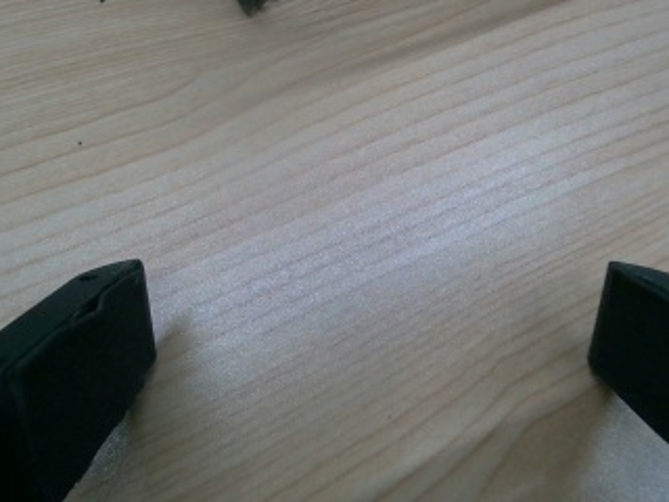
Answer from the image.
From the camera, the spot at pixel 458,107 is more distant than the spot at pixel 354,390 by 4cm.
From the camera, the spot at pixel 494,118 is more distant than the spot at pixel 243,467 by 4cm.
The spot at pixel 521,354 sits 10cm from the camera.
